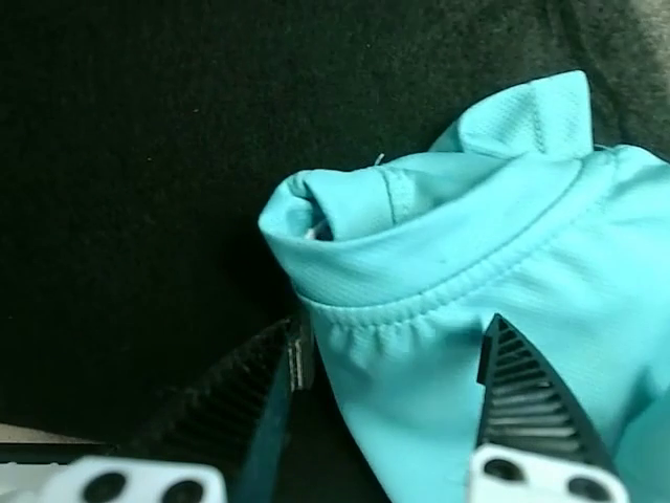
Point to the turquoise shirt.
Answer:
(471, 232)

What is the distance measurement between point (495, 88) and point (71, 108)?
16.6 centimetres

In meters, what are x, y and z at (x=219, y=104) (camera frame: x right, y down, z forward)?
(-0.043, -0.055, 0.186)

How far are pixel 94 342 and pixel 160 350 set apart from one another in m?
0.028

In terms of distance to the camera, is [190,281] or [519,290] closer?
[519,290]

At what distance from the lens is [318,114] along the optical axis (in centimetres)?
18.4

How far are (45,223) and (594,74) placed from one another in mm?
228

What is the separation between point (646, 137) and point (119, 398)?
0.243 metres

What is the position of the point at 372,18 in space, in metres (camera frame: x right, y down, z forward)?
(0.016, -0.085, 0.179)

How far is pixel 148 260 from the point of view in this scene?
19.6 cm

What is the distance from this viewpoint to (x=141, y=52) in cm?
18.5

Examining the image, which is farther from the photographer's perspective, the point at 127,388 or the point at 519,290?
the point at 127,388

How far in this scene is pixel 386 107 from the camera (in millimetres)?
183

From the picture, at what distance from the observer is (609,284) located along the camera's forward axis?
14.7cm

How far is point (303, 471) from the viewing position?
8.09 inches

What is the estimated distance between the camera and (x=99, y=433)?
0.207 meters

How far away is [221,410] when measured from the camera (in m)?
0.094
